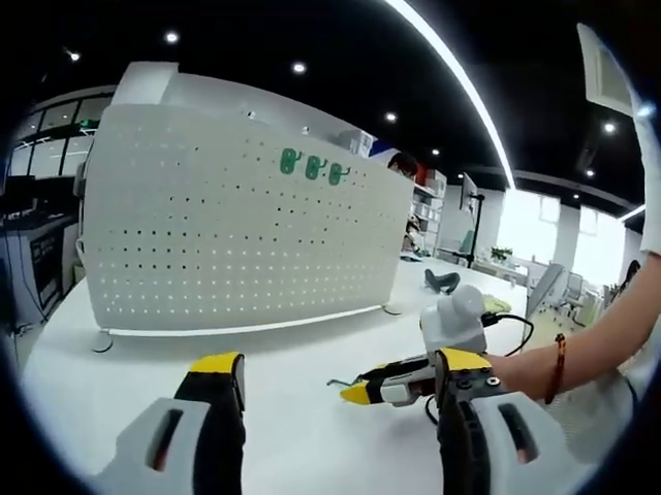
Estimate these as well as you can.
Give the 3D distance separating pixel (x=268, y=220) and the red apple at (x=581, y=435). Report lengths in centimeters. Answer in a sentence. There isn't a red apple in this view.
Point to the mounting plate, then give the depth in centimeters. (x=237, y=226), 31.9 centimeters
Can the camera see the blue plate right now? nope
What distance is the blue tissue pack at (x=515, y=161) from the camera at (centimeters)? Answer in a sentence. I don't see the blue tissue pack anywhere in the frame.
